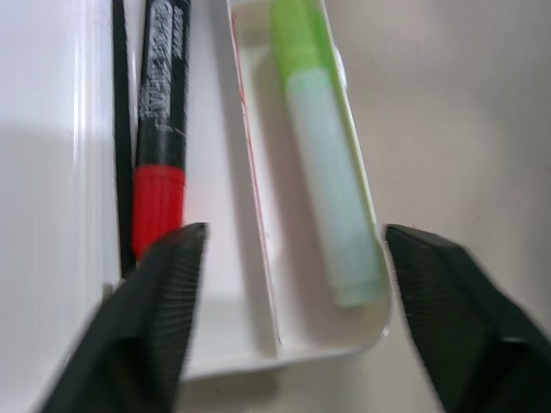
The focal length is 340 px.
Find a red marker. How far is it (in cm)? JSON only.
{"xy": [159, 175], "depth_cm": 11.7}
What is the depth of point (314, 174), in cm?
11.1
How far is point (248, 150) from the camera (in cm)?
13.1
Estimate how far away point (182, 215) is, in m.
0.12
